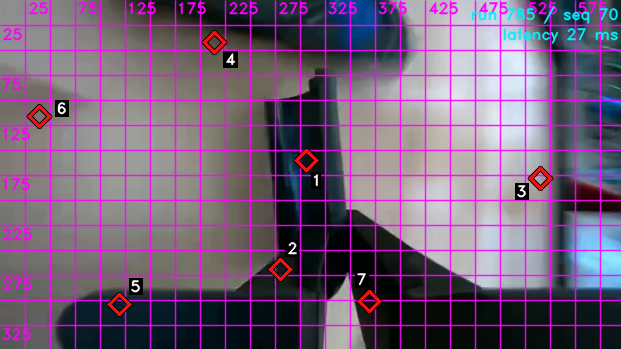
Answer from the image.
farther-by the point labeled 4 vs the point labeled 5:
0.074m.
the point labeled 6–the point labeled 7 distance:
0.093m.
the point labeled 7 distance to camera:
0.077m.
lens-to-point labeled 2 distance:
0.066m.
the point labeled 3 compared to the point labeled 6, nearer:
The point labeled 6.
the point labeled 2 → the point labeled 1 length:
0.044m.
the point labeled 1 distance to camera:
0.103m.
